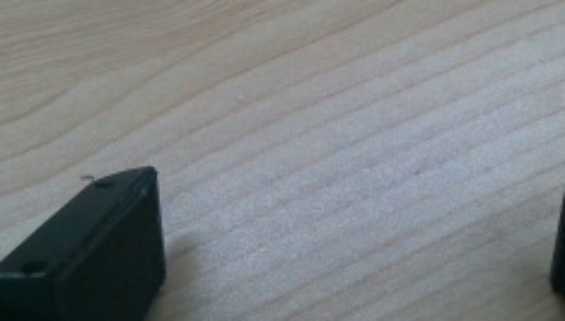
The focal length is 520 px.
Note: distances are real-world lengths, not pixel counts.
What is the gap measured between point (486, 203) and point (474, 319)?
0.084 feet

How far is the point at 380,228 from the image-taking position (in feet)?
0.363

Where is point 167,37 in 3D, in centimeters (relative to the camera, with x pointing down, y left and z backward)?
(-3.2, 2.9, -13.8)

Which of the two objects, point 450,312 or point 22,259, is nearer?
point 22,259

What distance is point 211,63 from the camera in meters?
0.133

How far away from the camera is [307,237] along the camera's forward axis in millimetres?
110

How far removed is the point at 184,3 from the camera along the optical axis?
143mm

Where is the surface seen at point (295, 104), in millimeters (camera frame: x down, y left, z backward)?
(-13, -3, -126)

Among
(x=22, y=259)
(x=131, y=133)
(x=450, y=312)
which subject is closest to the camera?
(x=22, y=259)

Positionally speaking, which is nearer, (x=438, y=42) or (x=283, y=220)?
(x=283, y=220)

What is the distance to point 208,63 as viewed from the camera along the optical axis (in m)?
0.133

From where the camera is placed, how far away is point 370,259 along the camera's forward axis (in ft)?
0.353

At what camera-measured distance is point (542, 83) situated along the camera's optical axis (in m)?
0.127

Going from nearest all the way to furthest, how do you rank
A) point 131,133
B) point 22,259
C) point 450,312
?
1. point 22,259
2. point 450,312
3. point 131,133

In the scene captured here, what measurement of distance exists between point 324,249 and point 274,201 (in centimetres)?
1.5

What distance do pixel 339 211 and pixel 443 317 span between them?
3.0cm

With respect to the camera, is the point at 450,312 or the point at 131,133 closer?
the point at 450,312

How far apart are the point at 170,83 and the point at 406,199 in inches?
2.50

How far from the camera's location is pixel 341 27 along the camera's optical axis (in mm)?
137

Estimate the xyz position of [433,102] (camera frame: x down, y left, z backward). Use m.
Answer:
(-0.014, -0.037, -0.125)

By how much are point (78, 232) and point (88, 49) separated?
0.079 metres

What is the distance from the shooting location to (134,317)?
8.1 centimetres

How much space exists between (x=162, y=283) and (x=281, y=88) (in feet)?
0.176
